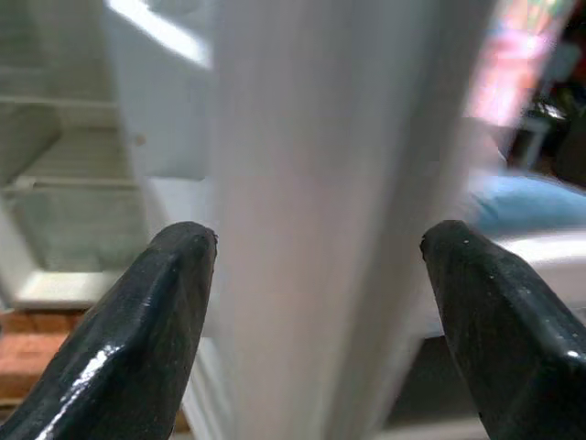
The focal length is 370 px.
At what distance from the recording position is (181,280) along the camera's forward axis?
0.237 feet

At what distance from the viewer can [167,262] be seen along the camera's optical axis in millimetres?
72

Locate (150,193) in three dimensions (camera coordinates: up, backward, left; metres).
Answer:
(0.029, -0.469, 0.181)

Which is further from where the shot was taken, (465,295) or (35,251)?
(35,251)

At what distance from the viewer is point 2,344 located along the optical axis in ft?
2.596

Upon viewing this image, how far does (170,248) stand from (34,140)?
90.9 cm

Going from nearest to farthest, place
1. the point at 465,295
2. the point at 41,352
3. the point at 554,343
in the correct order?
the point at 554,343 → the point at 465,295 → the point at 41,352

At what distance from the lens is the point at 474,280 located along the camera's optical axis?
74 mm

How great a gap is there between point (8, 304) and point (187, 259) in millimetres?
917

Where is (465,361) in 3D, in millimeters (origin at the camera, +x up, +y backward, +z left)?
(-31, -77, -37)

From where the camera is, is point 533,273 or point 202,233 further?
point 202,233

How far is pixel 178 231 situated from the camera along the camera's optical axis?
0.296 ft

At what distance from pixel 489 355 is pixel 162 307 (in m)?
0.061

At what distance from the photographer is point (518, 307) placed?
2.47 inches

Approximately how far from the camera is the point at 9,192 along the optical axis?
28.12 inches

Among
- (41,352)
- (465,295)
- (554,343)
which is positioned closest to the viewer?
(554,343)

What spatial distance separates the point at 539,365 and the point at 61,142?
951 mm

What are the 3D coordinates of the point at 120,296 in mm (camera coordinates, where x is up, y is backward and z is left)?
(-14, -64, 30)

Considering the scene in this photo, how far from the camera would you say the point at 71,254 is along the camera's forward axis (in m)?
0.814

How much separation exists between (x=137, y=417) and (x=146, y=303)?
18 mm

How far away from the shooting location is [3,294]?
2.472ft
